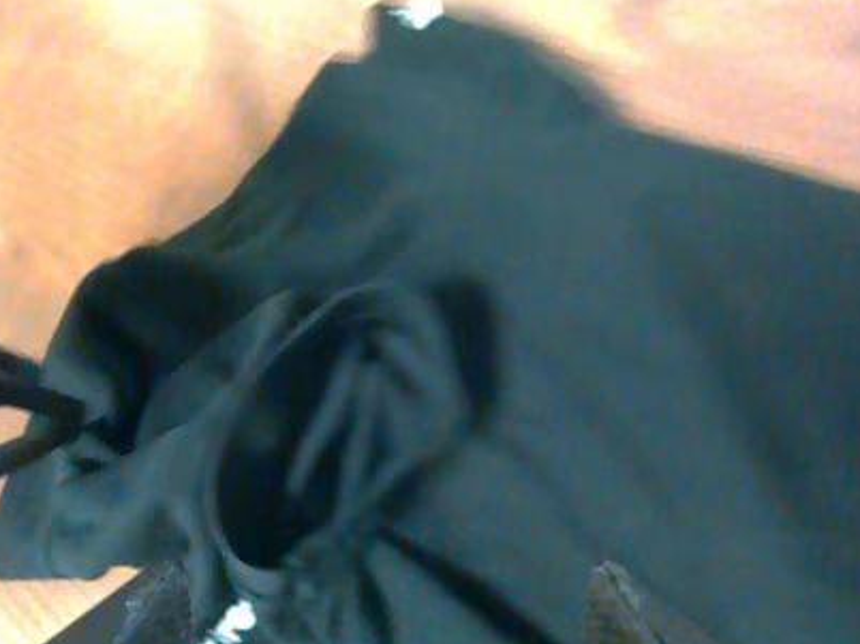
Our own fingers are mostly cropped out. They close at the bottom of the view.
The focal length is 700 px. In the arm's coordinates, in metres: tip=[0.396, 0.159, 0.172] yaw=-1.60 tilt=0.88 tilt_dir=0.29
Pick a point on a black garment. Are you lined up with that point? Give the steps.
Black garment: at (529, 345)
Going straight down, the gripper lands at: (566, 634)
Gap right in the picture: about -0.004 m
Gap up in the picture: about 0.113 m
Picture right, in the arm's axes = (cos(yaw), sin(yaw)) = (cos(-1.60), sin(-1.60)) = (-0.029, -1.000)
Picture up, in the arm's axes = (-sin(yaw), cos(yaw)) = (1.000, -0.029)
Move = gap right * picture right + gap up * picture up = -0.004 * (-0.029, -1.000) + 0.113 * (1.000, -0.029) = (0.113, 0.001) m
New position = tip + move = (0.396, 0.159) + (0.113, 0.001) = (0.509, 0.160) m
Length of the move = sqrt(0.113^2 + 0.001^2) = 0.113 m
Lined up (within 0.02 m)? 0.113 >= 0.02, so no
